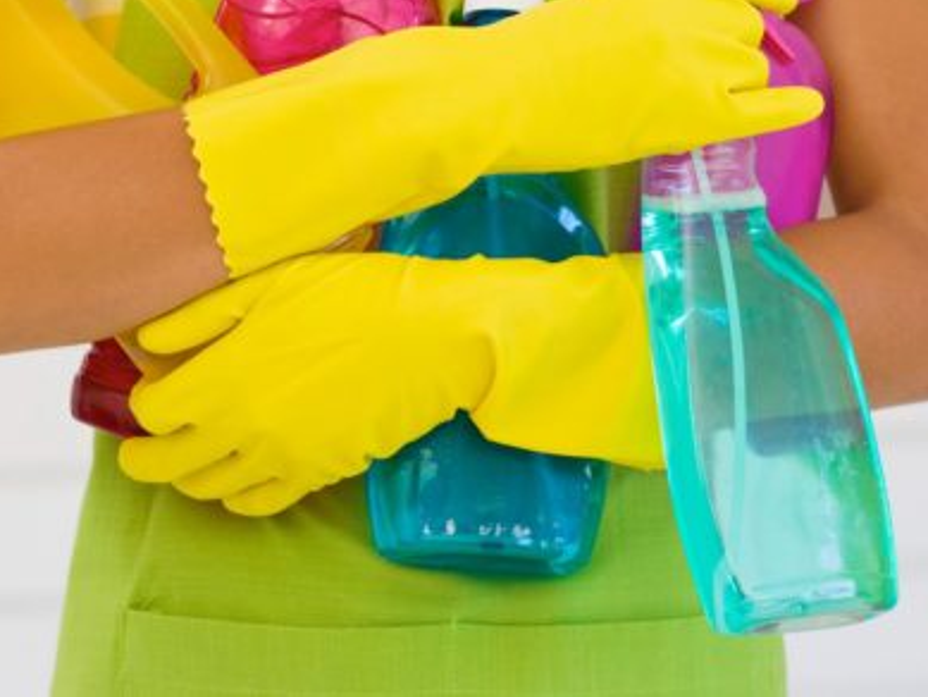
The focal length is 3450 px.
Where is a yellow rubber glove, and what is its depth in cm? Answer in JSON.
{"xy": [492, 103], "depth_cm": 129.7}
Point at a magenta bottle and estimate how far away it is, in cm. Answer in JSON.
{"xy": [306, 20], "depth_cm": 135.2}
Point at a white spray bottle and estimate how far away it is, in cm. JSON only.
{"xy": [497, 220], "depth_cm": 137.1}
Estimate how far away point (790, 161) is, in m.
1.389
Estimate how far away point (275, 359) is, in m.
1.300
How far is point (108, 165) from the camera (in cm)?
131.3
